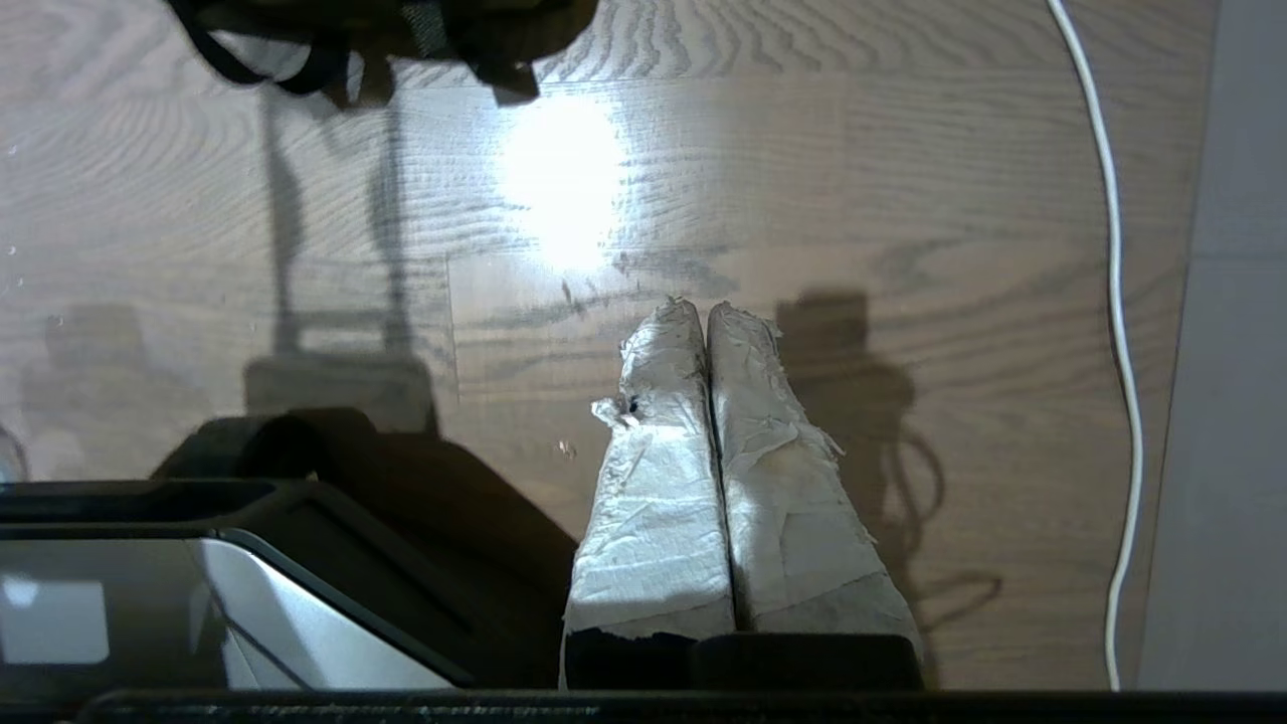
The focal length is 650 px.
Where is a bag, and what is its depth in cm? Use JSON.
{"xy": [494, 33], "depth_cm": 50.8}
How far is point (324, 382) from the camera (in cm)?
57.0
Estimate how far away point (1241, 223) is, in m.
0.48
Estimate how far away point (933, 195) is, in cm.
51.7
